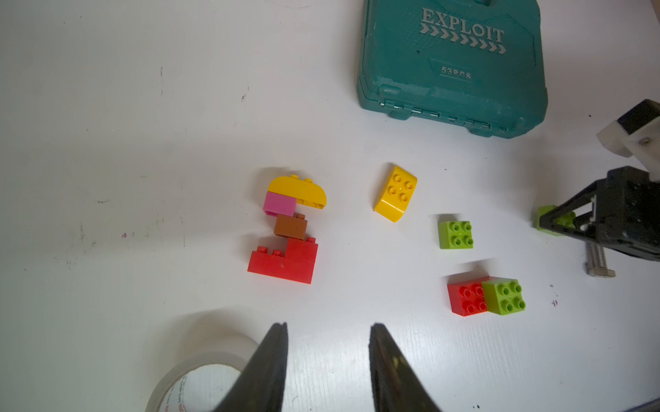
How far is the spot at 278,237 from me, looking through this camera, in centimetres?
26.1 centimetres
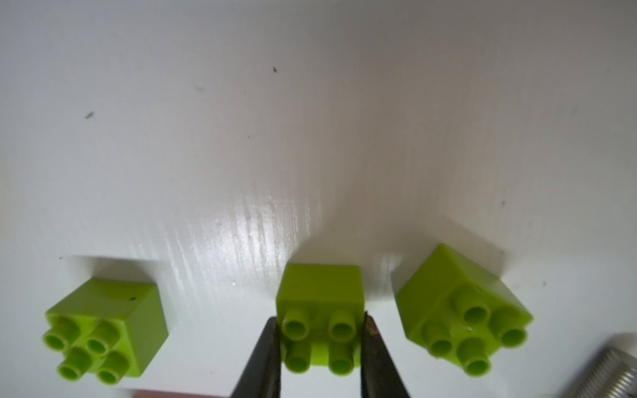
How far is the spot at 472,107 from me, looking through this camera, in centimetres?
8.1 centimetres
